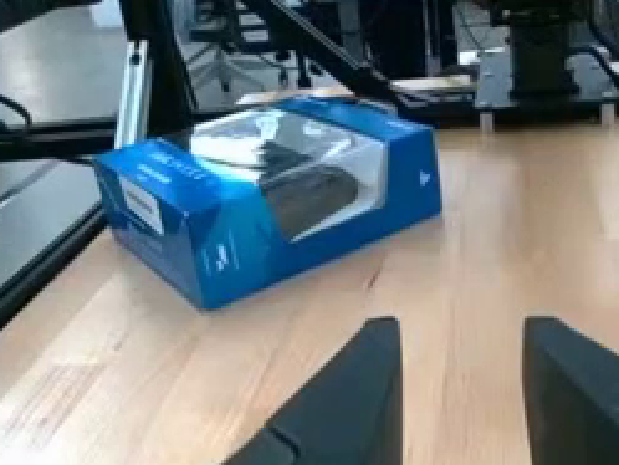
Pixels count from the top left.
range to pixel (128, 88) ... 758 millimeters
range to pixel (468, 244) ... 515 millimeters
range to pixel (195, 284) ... 495 millimeters
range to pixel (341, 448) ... 68 millimeters
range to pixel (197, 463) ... 368 millimeters
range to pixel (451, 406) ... 371 millimeters
